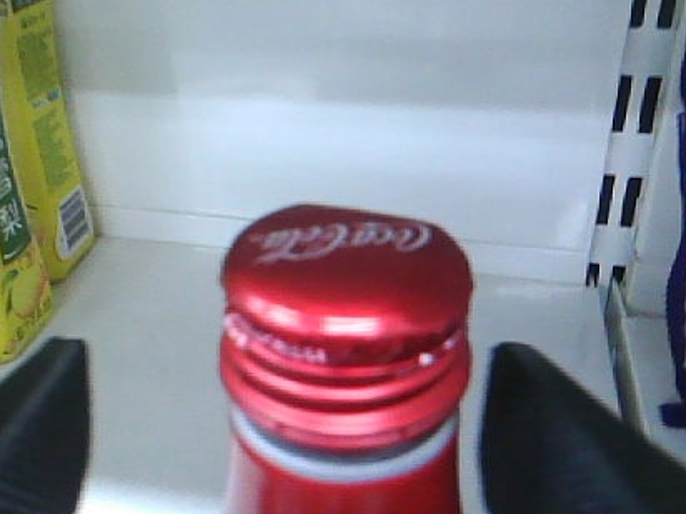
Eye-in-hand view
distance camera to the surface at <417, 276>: 3.4 inches
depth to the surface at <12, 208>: 13.9 inches
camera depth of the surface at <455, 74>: 15.0 inches
